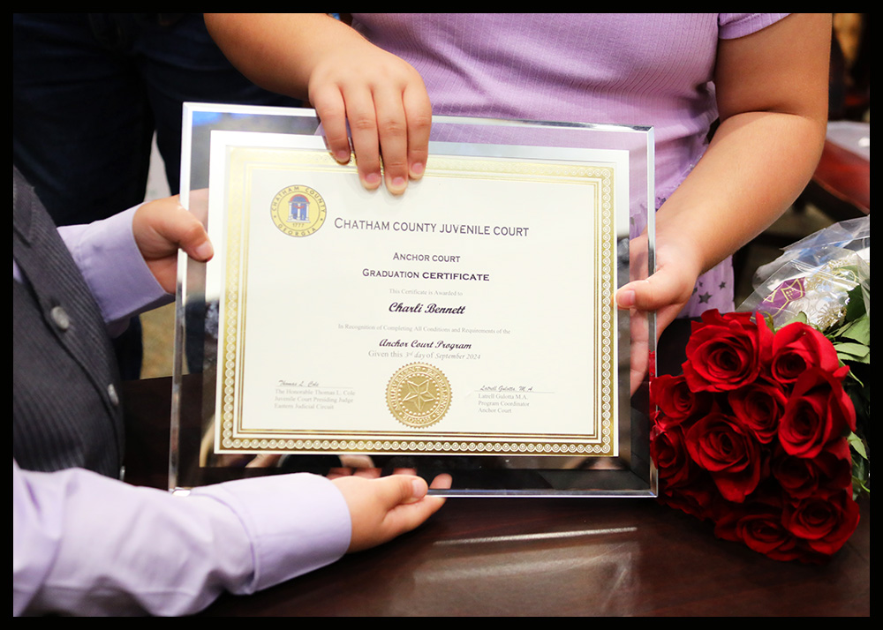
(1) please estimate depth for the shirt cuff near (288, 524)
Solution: 21.7 in.
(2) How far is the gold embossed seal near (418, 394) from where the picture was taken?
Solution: 24.2 in.
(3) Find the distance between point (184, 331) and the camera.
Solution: 23.8 in.
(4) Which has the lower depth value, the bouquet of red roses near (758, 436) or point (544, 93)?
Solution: The bouquet of red roses near (758, 436).
